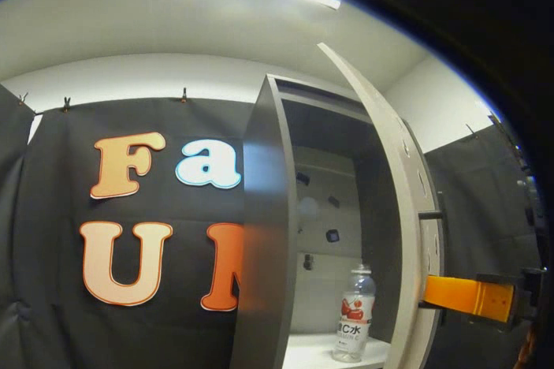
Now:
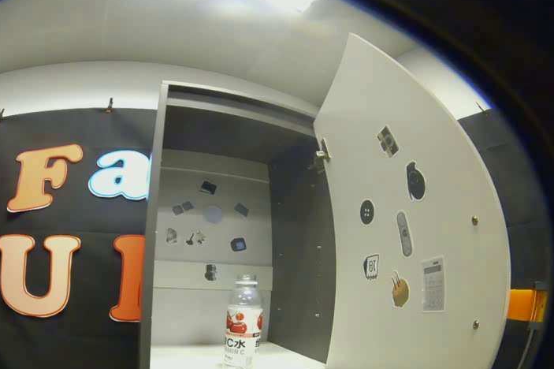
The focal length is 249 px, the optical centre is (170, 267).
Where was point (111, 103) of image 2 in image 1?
[185, 93]
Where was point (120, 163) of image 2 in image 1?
[206, 152]
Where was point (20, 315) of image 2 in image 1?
[104, 304]
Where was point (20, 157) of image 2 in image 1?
[98, 144]
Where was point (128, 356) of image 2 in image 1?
[223, 346]
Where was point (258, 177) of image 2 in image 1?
[345, 170]
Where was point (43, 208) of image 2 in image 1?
[130, 195]
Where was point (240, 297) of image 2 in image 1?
[356, 285]
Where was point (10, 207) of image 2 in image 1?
[94, 194]
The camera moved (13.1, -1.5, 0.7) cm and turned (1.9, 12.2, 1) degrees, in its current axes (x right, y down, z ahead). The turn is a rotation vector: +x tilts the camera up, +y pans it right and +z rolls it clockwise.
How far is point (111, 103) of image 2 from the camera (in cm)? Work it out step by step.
Match in image 1: (185, 93)
Lens distortion: too large to triangulate
Depth by eye ≈ 85.7 cm
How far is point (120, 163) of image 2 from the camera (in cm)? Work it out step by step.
Match in image 1: (206, 152)
Lens distortion: too large to triangulate
Depth by eye ≈ 83.1 cm
